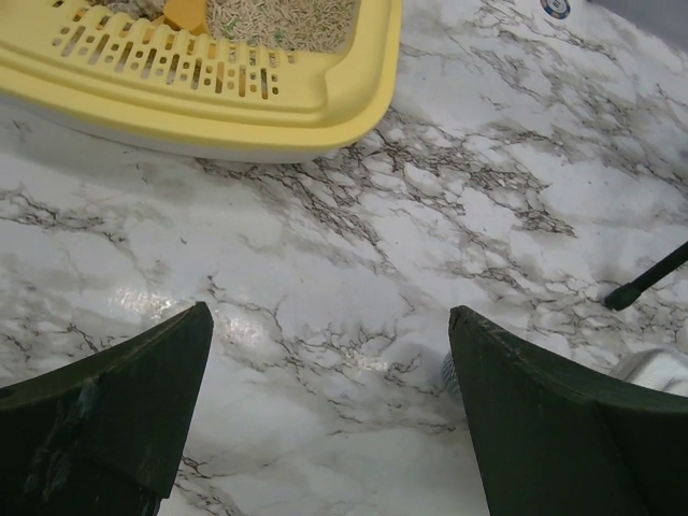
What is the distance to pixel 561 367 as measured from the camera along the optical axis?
89 millimetres

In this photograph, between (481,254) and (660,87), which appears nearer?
(481,254)

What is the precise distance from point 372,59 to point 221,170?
0.140 metres

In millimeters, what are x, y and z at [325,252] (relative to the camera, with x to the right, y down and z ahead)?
(-17, -9, 331)

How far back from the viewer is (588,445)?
2.53 inches

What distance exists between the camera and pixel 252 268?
0.312 m

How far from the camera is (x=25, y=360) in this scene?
0.850 ft

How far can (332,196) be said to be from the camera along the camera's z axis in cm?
34.6

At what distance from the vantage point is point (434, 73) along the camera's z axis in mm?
411

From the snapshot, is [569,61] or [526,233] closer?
[526,233]

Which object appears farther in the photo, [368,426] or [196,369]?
[368,426]

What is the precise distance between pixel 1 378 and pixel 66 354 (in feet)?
0.117

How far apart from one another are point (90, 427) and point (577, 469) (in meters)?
0.088

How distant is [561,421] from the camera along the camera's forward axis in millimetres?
72

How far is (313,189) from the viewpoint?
343mm

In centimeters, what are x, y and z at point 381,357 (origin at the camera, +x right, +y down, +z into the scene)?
(2.6, 7.2, 32.1)

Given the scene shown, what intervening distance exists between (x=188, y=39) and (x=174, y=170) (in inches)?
3.83
